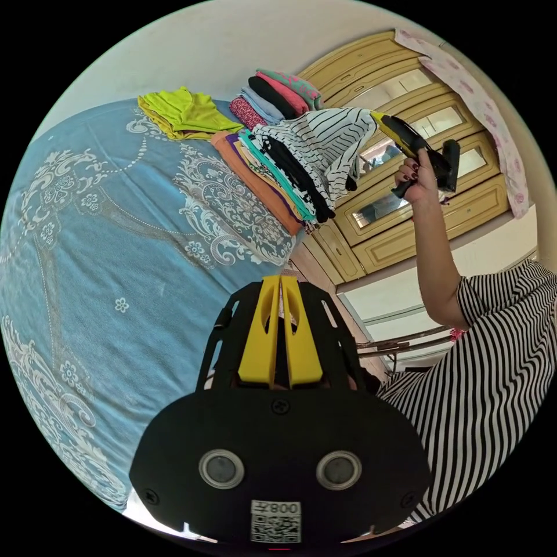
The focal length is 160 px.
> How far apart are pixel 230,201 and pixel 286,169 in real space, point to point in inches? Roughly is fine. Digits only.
15
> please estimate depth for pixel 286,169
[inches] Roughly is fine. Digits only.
33
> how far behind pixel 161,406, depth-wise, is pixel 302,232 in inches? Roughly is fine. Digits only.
34
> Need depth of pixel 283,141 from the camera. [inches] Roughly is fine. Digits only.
28
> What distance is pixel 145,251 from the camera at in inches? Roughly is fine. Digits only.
18
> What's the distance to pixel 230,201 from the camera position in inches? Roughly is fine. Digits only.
33
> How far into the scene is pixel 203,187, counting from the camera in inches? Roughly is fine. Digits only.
28
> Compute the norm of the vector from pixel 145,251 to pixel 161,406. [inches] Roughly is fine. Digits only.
20
